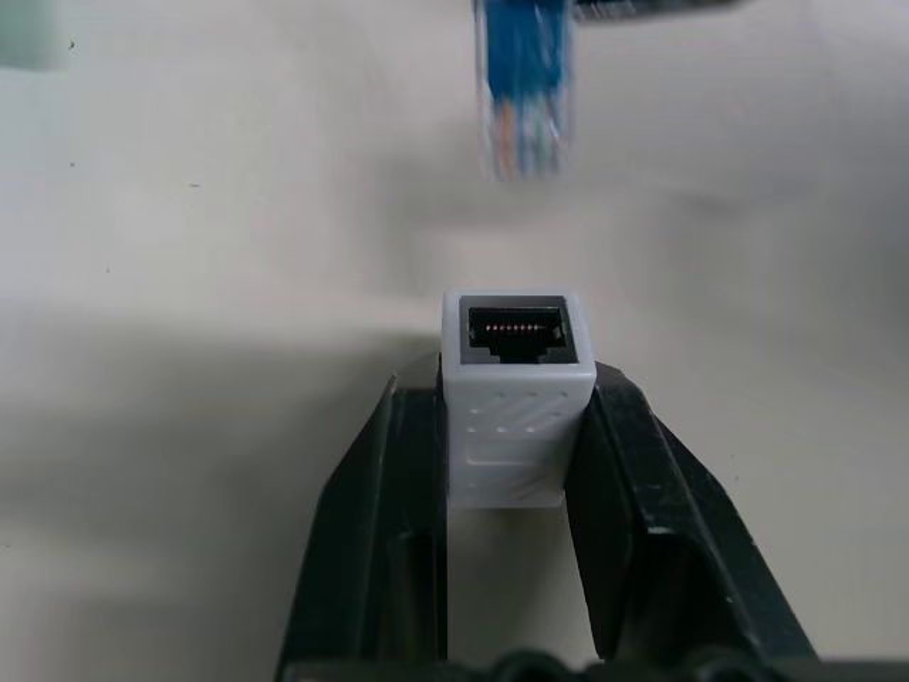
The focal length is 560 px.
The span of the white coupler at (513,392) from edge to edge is two centimetres.
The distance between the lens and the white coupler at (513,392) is eight centimetres.
